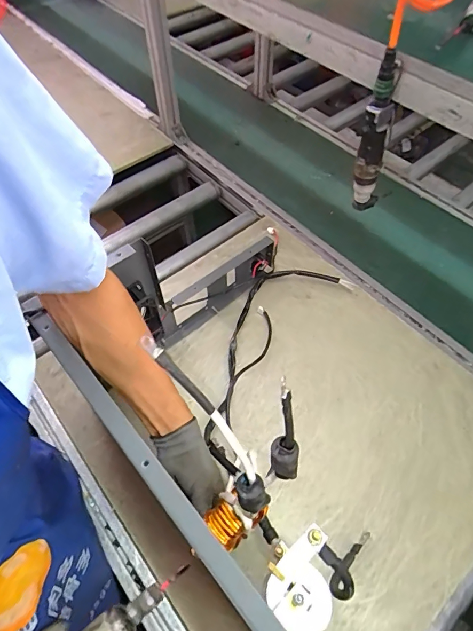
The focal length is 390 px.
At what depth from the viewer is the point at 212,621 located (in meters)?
0.523

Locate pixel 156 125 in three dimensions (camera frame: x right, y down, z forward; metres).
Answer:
(-0.229, -0.546, 1.129)

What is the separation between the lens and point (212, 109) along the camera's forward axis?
1.209 metres

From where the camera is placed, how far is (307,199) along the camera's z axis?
0.984m

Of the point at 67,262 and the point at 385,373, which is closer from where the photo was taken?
the point at 67,262

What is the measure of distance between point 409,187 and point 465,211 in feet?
0.506

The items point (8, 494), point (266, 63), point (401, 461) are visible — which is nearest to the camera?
point (8, 494)

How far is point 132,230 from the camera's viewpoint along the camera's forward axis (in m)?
1.029

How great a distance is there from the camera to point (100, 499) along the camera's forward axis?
0.607 metres

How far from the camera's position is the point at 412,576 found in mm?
545

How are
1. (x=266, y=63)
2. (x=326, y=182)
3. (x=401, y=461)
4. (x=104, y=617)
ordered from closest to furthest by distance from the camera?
(x=104, y=617), (x=401, y=461), (x=326, y=182), (x=266, y=63)

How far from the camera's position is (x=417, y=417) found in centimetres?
66.9

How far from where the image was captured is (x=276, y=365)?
0.732 meters

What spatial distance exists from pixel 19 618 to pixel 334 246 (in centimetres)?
81.2

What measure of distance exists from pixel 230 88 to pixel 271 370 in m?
0.990

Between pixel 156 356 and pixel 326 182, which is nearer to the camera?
pixel 156 356

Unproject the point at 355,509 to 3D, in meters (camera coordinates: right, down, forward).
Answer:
(0.182, 0.296, 0.600)

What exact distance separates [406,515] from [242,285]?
1.580 feet

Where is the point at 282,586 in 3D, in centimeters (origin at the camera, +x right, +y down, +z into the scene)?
(4.5, 27.0, 39.2)

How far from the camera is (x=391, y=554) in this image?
22.14 inches

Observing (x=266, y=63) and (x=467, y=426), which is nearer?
(x=467, y=426)

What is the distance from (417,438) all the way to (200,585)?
40.4cm

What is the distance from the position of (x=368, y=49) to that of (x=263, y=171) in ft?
1.797
